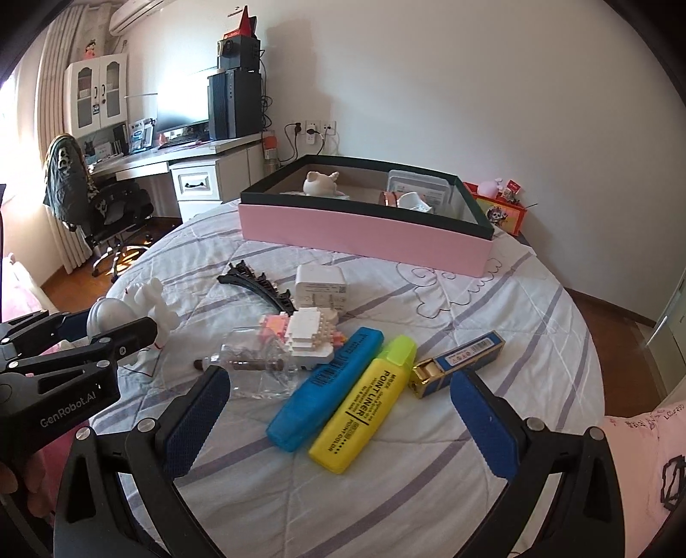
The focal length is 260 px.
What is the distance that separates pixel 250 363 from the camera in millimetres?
152

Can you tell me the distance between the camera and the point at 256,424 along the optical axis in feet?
0.442

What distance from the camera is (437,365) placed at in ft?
0.514

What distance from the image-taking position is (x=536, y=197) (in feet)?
3.778

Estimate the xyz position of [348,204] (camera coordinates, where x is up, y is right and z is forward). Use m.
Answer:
(0.089, 0.011, 0.254)

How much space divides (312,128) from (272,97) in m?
0.321

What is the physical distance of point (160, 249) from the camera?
0.279 meters

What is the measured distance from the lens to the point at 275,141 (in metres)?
1.270

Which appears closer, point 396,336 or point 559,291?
point 396,336

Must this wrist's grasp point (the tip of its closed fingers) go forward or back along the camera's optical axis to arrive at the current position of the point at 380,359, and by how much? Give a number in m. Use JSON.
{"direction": "forward", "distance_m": 0.035}

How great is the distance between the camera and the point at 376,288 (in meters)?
0.240

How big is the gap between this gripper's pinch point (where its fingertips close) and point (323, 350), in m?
0.034

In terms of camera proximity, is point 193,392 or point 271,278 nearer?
point 193,392

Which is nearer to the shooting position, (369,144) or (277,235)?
(277,235)

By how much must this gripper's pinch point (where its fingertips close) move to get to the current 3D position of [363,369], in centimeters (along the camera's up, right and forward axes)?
(-1.2, 1.5, 3.5)

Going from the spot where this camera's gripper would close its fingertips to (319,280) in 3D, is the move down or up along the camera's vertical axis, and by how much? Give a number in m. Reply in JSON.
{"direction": "up", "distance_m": 0.047}

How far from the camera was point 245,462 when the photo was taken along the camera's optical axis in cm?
11.5

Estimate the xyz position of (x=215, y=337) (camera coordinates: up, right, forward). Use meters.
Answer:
(-0.033, -0.092, 0.183)

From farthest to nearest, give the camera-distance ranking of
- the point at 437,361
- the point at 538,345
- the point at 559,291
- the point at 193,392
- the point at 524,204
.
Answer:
the point at 524,204 → the point at 559,291 → the point at 538,345 → the point at 437,361 → the point at 193,392

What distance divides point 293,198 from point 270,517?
0.891ft

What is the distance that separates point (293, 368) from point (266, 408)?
3.1cm

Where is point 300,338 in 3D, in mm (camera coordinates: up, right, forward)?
(-28, -23, 160)

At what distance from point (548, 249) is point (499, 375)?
5.670 feet

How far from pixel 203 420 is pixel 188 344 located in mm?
117

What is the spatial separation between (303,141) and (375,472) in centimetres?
154.1

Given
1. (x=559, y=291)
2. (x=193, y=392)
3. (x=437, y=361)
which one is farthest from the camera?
(x=559, y=291)

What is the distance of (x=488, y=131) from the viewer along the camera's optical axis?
1033 mm
